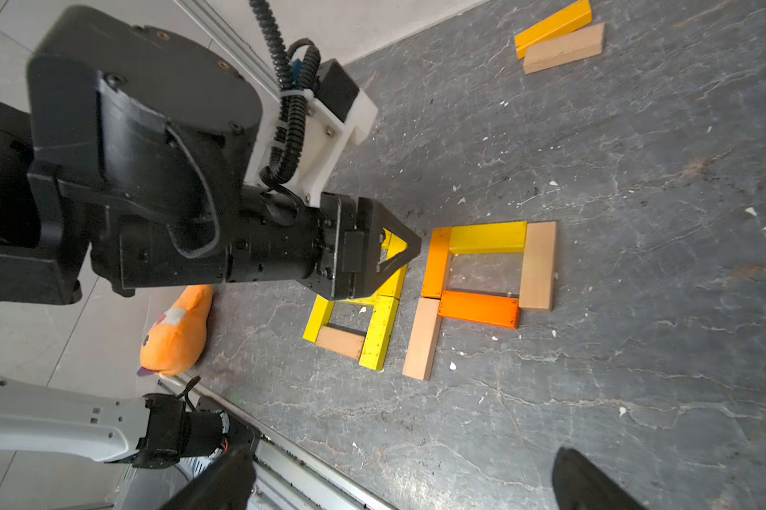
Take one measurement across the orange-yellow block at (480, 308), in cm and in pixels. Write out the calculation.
Real span ≈ 9.0 cm
Edges: (440, 303), (518, 314)
Span in the image = √((518 - 440)² + (314 - 303)²) = 79 px
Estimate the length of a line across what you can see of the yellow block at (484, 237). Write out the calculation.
Real span ≈ 9.0 cm
Edges: (450, 238), (526, 236)
Span in the image = √((526 - 450)² + (238 - 236)²) = 76 px
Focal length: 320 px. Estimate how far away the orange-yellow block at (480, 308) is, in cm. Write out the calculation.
Depth = focal length × real span / span in the image = 320 × 9.0 / 79 = 36.5 cm
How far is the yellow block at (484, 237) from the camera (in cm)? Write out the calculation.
Depth = focal length × real span / span in the image = 320 × 9.0 / 76 = 37.9 cm
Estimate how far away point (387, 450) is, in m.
0.367
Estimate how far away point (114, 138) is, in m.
0.108
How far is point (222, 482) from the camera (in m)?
0.075
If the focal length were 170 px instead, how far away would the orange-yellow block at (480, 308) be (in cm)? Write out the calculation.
Depth = focal length × real span / span in the image = 170 × 9.0 / 79 = 19.4 cm
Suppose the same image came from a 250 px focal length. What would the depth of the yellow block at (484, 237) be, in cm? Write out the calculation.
Depth = focal length × real span / span in the image = 250 × 9.0 / 76 = 29.6 cm
